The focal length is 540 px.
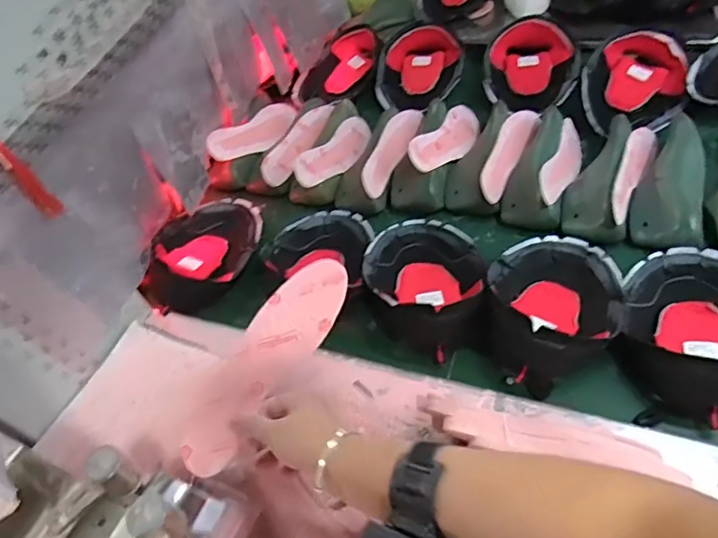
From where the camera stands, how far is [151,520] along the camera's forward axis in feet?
1.329

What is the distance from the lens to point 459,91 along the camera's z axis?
1.193m

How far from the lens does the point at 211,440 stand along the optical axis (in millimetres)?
530

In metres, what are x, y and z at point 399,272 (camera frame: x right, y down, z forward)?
(0.061, 0.005, 0.807)

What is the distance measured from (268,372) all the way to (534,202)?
0.493 metres

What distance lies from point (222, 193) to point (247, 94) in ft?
0.655

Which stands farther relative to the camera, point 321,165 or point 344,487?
point 321,165

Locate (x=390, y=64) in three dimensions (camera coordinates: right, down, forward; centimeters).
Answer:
(6.6, -43.5, 115.9)

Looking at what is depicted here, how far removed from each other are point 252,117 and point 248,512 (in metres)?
0.773

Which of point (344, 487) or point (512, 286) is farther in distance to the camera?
point (512, 286)

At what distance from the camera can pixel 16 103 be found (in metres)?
0.620

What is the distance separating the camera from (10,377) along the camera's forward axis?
661mm

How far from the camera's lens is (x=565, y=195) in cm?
84.4

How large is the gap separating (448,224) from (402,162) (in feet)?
0.522

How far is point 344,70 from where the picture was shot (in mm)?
1212

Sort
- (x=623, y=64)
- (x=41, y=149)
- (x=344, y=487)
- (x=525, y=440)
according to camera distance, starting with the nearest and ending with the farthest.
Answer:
(x=344, y=487) < (x=525, y=440) < (x=41, y=149) < (x=623, y=64)

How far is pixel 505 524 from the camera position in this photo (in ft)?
1.150

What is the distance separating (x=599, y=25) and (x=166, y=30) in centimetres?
85.3

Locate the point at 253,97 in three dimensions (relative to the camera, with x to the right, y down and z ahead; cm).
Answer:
(-20.7, -33.8, 106.9)

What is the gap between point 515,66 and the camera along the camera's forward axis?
1.104m

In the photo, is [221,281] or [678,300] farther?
[221,281]

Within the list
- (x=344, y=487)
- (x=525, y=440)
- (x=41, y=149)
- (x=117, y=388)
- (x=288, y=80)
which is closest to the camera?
(x=344, y=487)

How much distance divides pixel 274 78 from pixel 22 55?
21.63 inches
